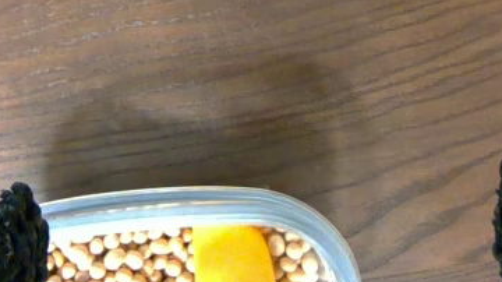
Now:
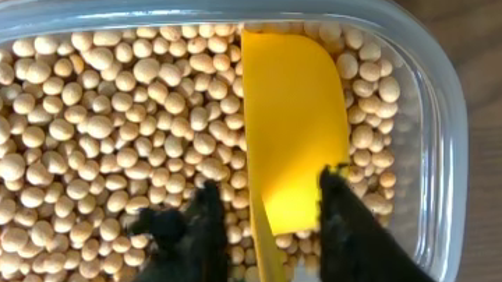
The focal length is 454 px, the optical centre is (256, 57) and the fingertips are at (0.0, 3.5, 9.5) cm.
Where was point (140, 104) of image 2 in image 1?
out of view
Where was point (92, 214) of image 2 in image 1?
out of view
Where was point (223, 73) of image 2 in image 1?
[178, 253]
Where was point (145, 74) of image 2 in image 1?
[114, 263]
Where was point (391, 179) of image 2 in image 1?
out of view
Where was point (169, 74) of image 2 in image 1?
[133, 260]
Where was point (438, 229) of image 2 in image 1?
out of view
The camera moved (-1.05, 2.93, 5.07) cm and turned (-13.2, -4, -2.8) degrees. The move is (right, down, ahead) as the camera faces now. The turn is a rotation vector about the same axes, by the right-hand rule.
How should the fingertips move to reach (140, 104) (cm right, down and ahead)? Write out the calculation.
Match in image 1: out of view, so can't triangulate
Depth by eye ≈ 14.4 cm
Right of the camera = (x - centre x) × depth / focal length = (140 - 256) × 14.4 / 454 = -3.7 cm
Down from the camera = (y - centre y) × depth / focal length = (104 - 57) × 14.4 / 454 = 1.5 cm
From the fingertips = (right, down, depth) - fingertips = (-3.7, 1.5, 14.4) - (0.0, 3.5, 9.5) = (-3.7, -2.0, 4.9) cm
Would closing now pinch that exact spot? no
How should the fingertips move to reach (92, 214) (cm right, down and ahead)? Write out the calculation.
Match in image 1: out of view, so can't triangulate
Depth by eye ≈ 14.5 cm
Right of the camera = (x - centre x) × depth / focal length = (92 - 256) × 14.5 / 454 = -5.2 cm
Down from the camera = (y - centre y) × depth / focal length = (214 - 57) × 14.5 / 454 = 5.0 cm
From the fingertips = (right, down, depth) - fingertips = (-5.2, 5.0, 14.5) - (0.0, 3.5, 9.5) = (-5.2, 1.5, 5.0) cm
Would closing now pinch that exact spot? no
